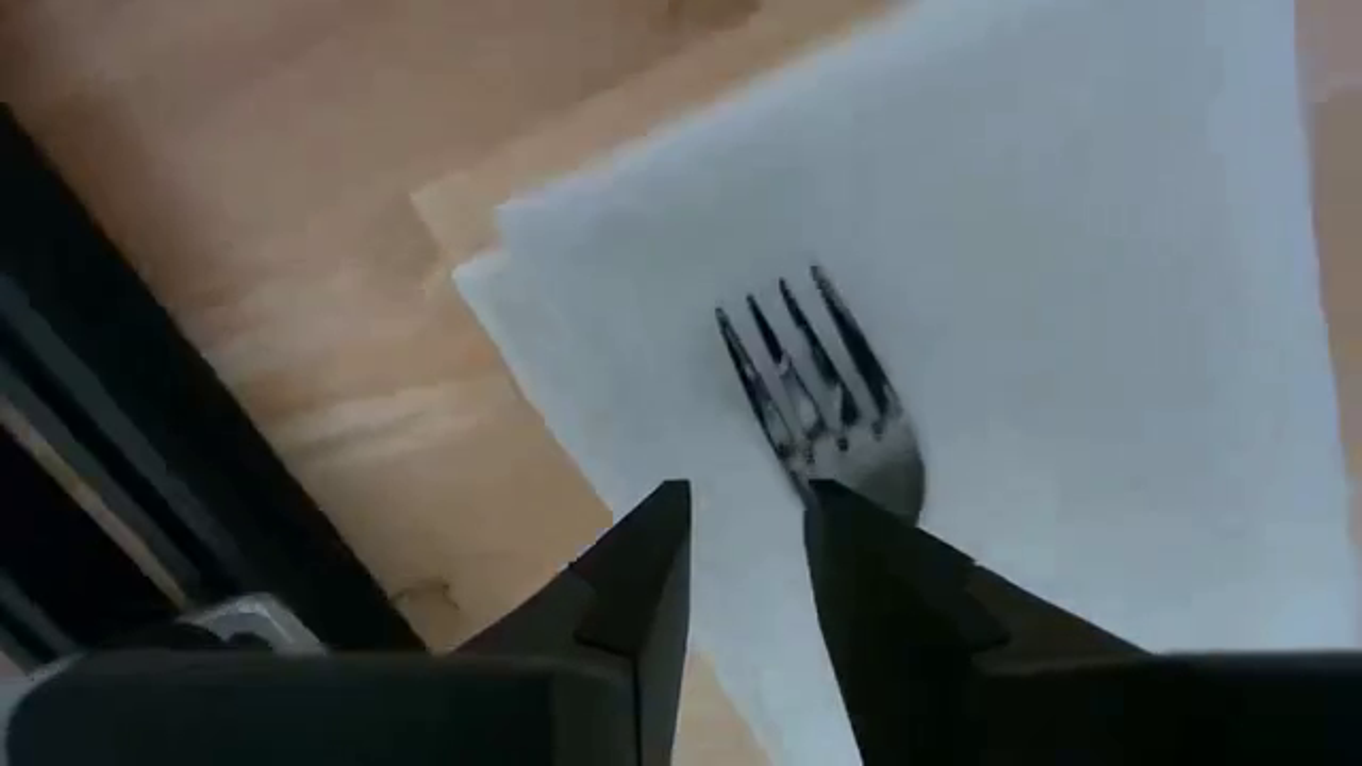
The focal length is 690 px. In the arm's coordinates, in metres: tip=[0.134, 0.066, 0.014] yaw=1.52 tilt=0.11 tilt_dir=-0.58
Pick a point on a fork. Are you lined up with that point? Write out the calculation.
Fork: at (831, 394)
Spot straight below the gripper: (747, 431)
Offset right in the picture ≈ 0.015 m
Offset up in the picture ≈ 0.008 m
Picture right, in the arm's axes = (cos(yaw), sin(yaw)) = (cos(1.52), sin(1.52)) = (0.051, 0.999)
Picture up, in the arm's axes = (-sin(yaw), cos(yaw)) = (-0.999, 0.051)
Move = offset right · picture right + offset up · picture up = 0.015 · (0.051, 0.999) + 0.008 · (-0.999, 0.051) = (-0.007, 0.015) m
Target = tip + move = (0.134, 0.066) + (-0.007, 0.015) = (0.127, 0.081) m
Length of the move = √((-0.007)² + 0.015²) = 0.017 m
Lined up (within 0.02 m)? 0.017 < 0.02, so yes
